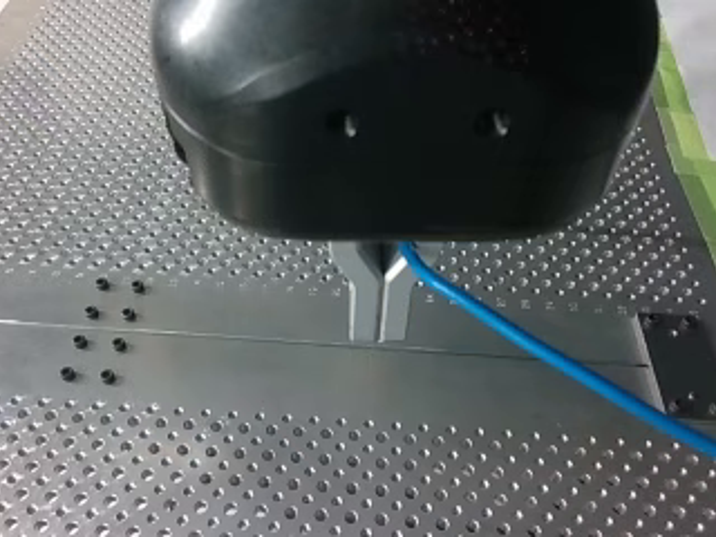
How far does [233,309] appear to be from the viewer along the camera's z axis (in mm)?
558

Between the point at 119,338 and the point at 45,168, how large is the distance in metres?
0.238

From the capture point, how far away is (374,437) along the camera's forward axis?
1.595ft

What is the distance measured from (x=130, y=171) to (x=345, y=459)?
1.215 ft

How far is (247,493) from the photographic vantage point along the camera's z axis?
454 millimetres

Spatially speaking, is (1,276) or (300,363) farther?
(1,276)

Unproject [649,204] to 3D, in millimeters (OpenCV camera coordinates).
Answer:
(281, -61, 672)

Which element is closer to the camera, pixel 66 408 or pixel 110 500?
pixel 110 500

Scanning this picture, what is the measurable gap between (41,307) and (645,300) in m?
0.504

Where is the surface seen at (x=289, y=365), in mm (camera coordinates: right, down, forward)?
(-53, 76, 523)

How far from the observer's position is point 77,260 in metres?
0.584

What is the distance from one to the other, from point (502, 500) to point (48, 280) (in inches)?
15.89

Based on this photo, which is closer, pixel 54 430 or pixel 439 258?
pixel 54 430

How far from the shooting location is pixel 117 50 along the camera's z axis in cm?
80.9

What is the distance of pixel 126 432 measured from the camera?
0.477m

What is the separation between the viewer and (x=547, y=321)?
56.8 cm

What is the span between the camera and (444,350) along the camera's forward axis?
0.542 m
